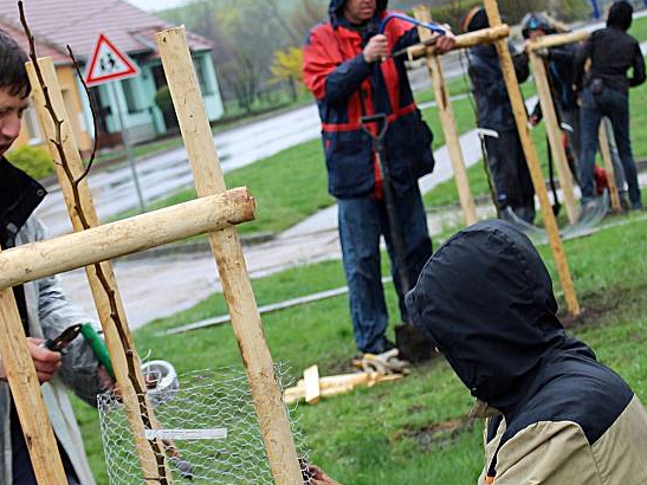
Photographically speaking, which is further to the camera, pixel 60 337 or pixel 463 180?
pixel 463 180

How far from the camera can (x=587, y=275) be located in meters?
8.40

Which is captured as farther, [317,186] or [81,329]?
[317,186]

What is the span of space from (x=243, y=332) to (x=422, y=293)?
0.40 metres

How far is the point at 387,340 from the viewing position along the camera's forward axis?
760cm

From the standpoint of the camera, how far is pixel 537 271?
2570mm

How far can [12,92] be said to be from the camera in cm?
299

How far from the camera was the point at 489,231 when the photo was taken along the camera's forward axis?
8.50ft

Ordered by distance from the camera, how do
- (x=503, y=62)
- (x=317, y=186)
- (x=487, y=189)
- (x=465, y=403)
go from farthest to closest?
1. (x=317, y=186)
2. (x=487, y=189)
3. (x=503, y=62)
4. (x=465, y=403)

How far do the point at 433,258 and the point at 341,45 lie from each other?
15.4ft

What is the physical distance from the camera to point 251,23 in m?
62.6

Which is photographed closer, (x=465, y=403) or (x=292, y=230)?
(x=465, y=403)

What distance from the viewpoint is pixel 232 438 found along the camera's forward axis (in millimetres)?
3720

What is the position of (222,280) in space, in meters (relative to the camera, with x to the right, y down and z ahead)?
(-0.21, 0.08, 2.56)

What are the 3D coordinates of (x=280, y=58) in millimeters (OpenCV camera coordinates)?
(-1601, -6907, 45813)

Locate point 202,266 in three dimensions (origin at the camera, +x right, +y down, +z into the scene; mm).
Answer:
(-1570, 315, 15803)

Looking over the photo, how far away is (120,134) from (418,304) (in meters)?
45.8

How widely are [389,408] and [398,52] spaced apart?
6.69 feet

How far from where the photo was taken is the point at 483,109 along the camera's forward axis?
1111 centimetres

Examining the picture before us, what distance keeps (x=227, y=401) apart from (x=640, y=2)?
3890 centimetres

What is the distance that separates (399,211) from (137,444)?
454cm

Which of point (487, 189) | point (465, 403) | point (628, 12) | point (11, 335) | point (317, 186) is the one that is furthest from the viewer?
point (317, 186)

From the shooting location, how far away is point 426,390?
21.6ft
